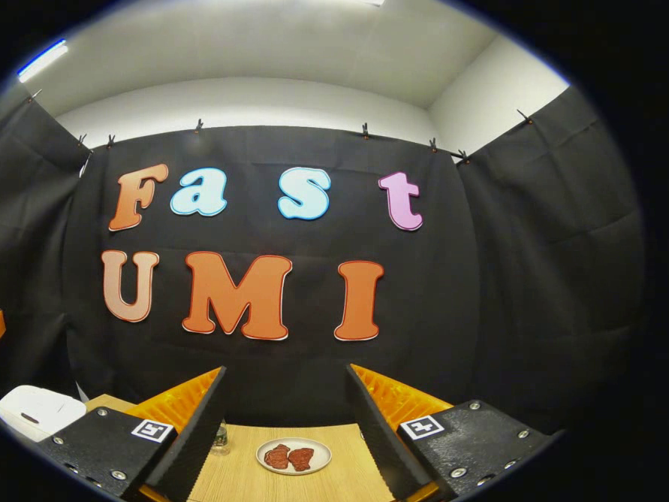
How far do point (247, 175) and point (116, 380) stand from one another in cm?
113.9

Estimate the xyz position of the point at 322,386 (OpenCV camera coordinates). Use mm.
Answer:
(-18, 524, 710)

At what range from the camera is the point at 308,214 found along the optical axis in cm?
84.0

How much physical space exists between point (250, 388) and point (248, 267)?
0.482 m

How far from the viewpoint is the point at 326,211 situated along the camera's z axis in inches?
33.96

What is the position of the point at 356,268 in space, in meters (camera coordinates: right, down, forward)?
(0.076, 0.068, 0.825)

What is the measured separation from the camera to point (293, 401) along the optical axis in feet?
2.224

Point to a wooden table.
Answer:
(283, 490)

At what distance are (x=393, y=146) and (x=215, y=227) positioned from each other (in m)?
0.893

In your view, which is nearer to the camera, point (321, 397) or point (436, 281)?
point (321, 397)

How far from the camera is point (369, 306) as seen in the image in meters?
0.805

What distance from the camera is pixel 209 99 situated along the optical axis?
118.4 cm

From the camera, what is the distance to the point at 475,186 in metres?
1.014

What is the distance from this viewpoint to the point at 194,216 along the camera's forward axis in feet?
2.470

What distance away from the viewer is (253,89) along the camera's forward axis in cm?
129.0

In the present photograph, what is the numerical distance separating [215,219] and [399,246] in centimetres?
67.6

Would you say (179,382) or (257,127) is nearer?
(179,382)

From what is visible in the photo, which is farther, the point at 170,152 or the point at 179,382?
the point at 170,152
